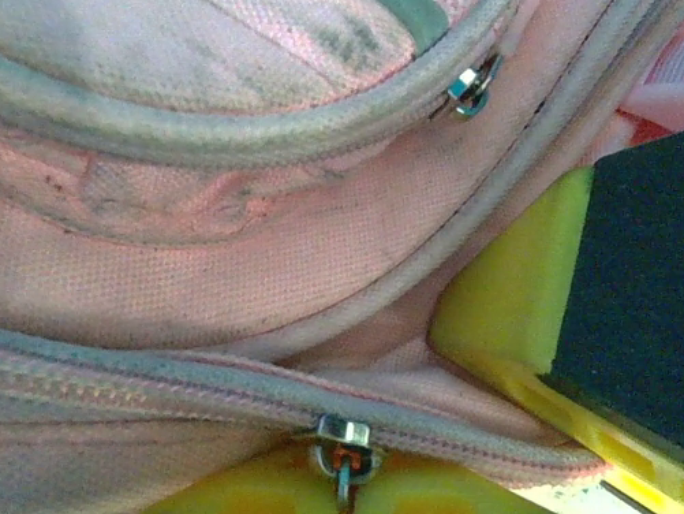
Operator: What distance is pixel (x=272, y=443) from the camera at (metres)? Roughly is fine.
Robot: Approximately 0.08 m.
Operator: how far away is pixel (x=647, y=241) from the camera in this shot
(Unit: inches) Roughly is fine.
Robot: The depth is 3 in.
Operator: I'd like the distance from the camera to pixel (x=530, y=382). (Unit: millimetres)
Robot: Estimated at 72 mm.
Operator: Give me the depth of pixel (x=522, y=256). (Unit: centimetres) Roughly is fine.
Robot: About 8 cm from the camera.
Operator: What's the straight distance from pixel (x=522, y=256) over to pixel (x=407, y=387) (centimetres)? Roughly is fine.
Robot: Best guess: 3 cm.
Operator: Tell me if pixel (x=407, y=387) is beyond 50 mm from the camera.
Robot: Yes.
